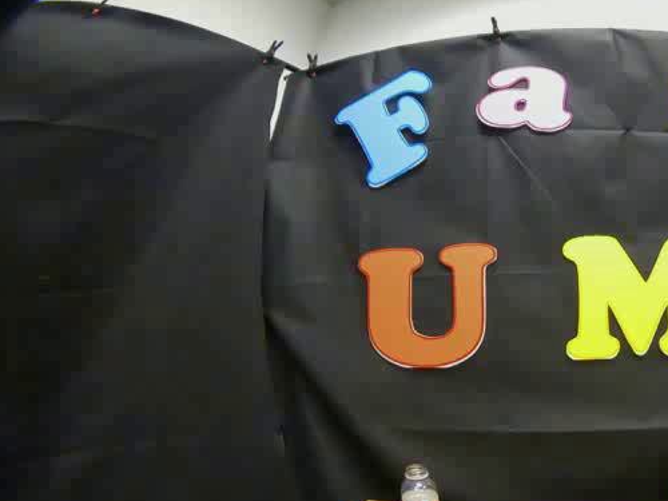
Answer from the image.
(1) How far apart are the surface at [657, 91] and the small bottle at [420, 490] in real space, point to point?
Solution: Approximately 115.2cm
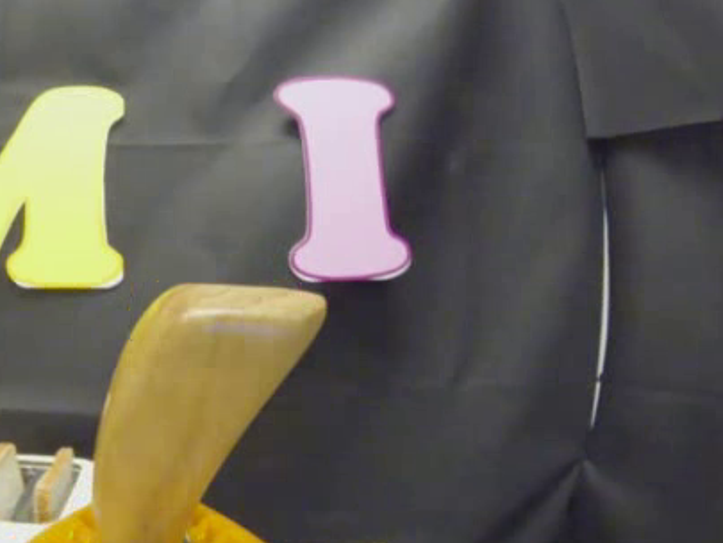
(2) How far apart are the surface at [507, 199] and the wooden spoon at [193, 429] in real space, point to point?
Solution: Approximately 85.7cm
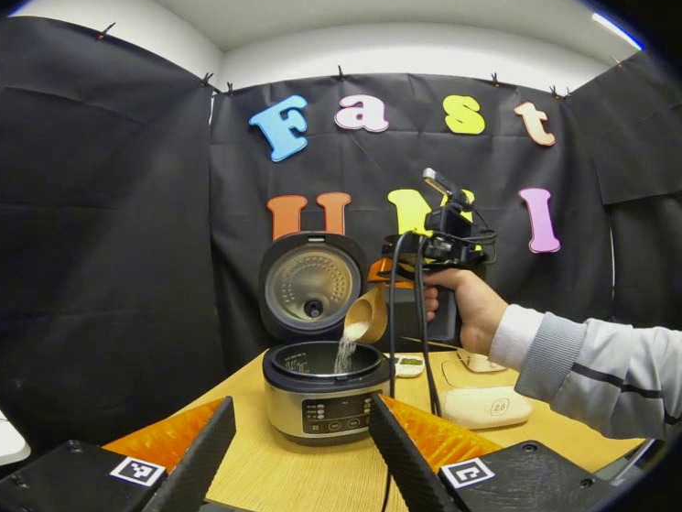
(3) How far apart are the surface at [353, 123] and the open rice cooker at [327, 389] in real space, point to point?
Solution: Approximately 115.9cm
